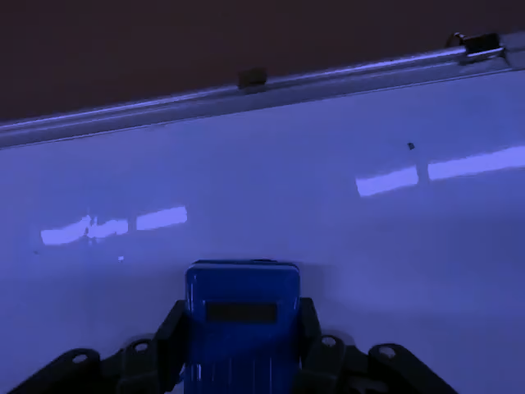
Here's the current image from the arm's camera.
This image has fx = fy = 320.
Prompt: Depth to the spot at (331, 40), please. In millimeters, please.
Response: Close to 190 millimetres.

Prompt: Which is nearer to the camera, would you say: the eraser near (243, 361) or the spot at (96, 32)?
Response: It's the eraser near (243, 361).

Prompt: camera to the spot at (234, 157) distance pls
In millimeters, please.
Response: I'd say 180 millimetres.

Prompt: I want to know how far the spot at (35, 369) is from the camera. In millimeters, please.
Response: Estimated at 184 millimetres.

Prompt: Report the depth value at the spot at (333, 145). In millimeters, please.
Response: Somewhere near 172 millimetres.

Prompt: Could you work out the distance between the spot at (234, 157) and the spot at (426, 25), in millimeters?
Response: I get 136 millimetres.

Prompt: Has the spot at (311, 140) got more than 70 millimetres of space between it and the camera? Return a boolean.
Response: True

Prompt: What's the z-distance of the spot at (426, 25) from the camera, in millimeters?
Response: The depth is 184 millimetres.

